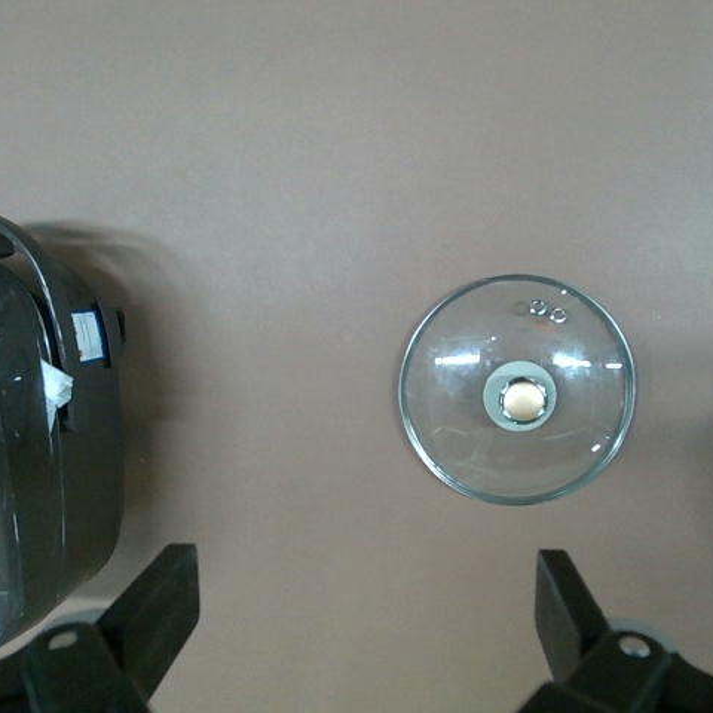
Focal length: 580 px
Is the lid at (520, 386) more than 7.3in wide, edge to edge?
(1) Yes
(2) No
Answer: 1
From this vantage point, how far off is the lid at (520, 386)?
(1) 69.1in
(2) 38.3in
(3) 21.2in
Answer: 3
